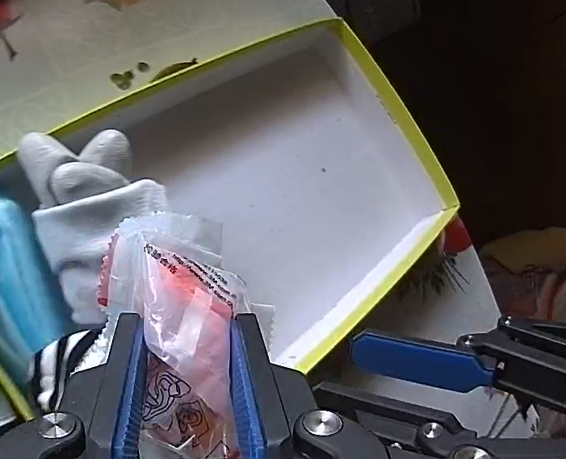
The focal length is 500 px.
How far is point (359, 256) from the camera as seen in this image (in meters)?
0.310

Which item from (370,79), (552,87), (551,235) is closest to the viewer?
(370,79)

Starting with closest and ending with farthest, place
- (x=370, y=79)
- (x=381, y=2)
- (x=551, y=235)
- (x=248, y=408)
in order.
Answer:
(x=248, y=408) < (x=370, y=79) < (x=381, y=2) < (x=551, y=235)

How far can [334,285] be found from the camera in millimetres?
293

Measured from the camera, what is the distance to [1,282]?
0.558ft

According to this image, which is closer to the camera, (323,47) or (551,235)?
(323,47)

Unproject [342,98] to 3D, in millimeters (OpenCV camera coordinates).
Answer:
(44, -90, 338)

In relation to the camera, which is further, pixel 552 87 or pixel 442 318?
pixel 552 87

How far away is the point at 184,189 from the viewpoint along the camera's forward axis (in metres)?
0.256

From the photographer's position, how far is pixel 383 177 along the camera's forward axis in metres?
0.339

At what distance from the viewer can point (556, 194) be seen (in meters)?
0.954

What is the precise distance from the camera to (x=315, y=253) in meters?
0.291

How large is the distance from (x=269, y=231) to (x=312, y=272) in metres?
0.036

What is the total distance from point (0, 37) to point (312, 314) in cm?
23.5

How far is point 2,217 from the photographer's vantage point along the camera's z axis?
7.02 inches

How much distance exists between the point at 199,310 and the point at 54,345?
0.093m

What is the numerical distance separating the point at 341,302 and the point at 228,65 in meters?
0.151

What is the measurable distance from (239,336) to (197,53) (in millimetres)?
224

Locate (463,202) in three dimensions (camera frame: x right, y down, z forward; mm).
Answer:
(415, -55, 1081)

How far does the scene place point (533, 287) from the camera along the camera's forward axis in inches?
36.83

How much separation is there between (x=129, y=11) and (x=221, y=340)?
9.27 inches

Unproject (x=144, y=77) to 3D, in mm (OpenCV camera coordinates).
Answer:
(-77, -86, 264)

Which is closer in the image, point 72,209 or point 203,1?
point 72,209
